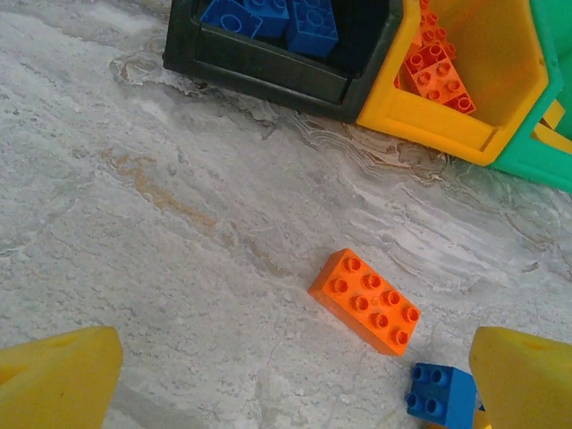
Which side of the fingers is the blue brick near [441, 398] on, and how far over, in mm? Right by 84 mm
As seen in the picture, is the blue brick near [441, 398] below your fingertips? Yes
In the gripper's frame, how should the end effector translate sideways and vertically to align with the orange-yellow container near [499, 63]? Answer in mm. Right by 156 mm, up by 62 mm
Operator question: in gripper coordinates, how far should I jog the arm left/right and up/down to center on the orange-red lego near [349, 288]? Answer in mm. Right by 30 mm, down by 50 mm
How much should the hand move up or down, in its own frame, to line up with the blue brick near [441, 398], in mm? Down by 106 mm
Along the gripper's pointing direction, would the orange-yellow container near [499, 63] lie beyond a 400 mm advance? No
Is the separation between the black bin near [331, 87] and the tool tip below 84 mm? No
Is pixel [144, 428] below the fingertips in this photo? Yes
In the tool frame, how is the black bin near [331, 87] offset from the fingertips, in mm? Right by 22 mm, up by 50 mm, forward by 157 mm
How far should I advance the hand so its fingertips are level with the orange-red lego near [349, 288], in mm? About 91 mm
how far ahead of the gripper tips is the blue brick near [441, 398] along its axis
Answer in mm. About 65 mm
